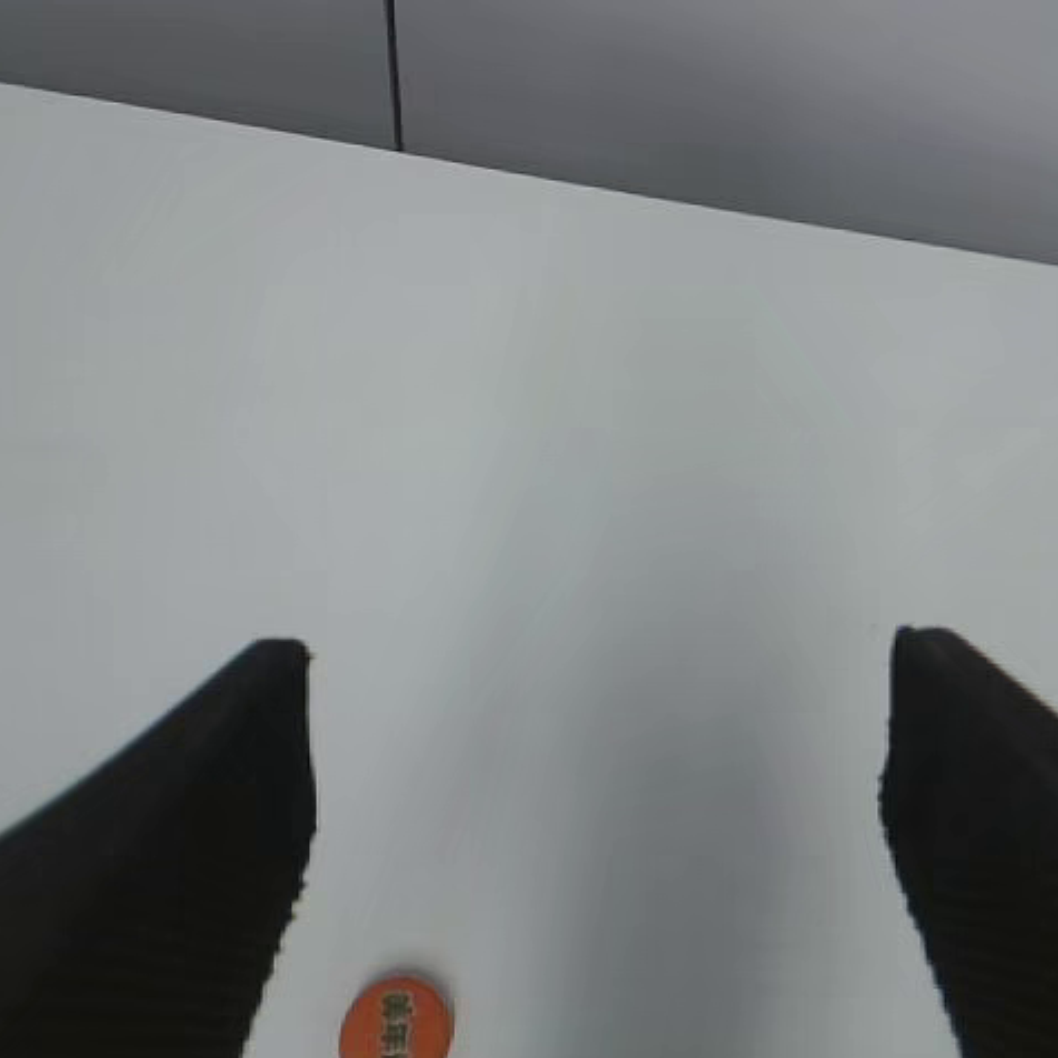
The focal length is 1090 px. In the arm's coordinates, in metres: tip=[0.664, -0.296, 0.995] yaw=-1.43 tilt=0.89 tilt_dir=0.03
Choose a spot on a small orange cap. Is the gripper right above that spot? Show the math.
Small orange cap: pixel (397, 1025)
Going straight down, the gripper lands at: (490, 908)
Error right in the image ≈ -0.022 m
Error up in the image ≈ -0.028 m
Image right, in the arm's axes = (cos(yaw), sin(yaw)) = (cos(-1.43), sin(-1.43)) = (0.140, -0.990)
Image up, in the arm's axes = (-sin(yaw), cos(yaw)) = (0.990, 0.140)
Move = error right * image right + error up * image up = -0.022 * (0.140, -0.990) + (-0.028) * (0.990, 0.140) = (-0.031, 0.018) m
Target = tip + move = (0.664, -0.296) + (-0.031, 0.018) = (0.633, -0.278) m
Length of the move = sqrt((-0.031)^2 + 0.018^2) = 0.036 m
Lined up (within 0.02 m)? 0.036 >= 0.02, so no
